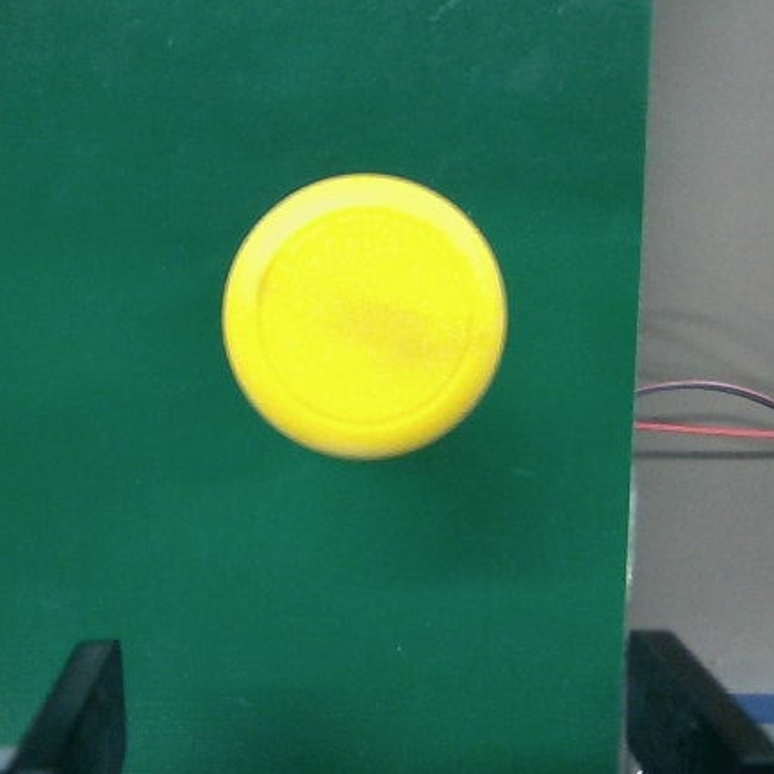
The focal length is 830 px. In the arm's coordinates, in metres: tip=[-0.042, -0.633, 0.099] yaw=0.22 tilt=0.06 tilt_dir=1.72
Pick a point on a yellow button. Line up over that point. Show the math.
Yellow button: pixel (366, 302)
Spot straight below the gripper: (360, 604)
Gap right in the picture ≈ 0.000 m
Gap up in the picture ≈ 0.067 m
Picture right, in the arm's axes = (cos(yaw), sin(yaw)) = (cos(0.22), sin(0.22)) = (0.976, 0.218)
Picture up, in the arm's axes = (-sin(yaw), cos(yaw)) = (-0.218, 0.976)
Move = gap right * picture right + gap up * picture up = 0.000 * (0.976, 0.218) + 0.067 * (-0.218, 0.976) = (-0.015, 0.065) m
Target = tip + move = (-0.042, -0.633) + (-0.015, 0.065) = (-0.057, -0.568) m
Length of the move = sqrt((-0.015)^2 + 0.065^2) = 0.067 m
Lined up to begin with (within 0.02 m)? 0.067 >= 0.02, so no
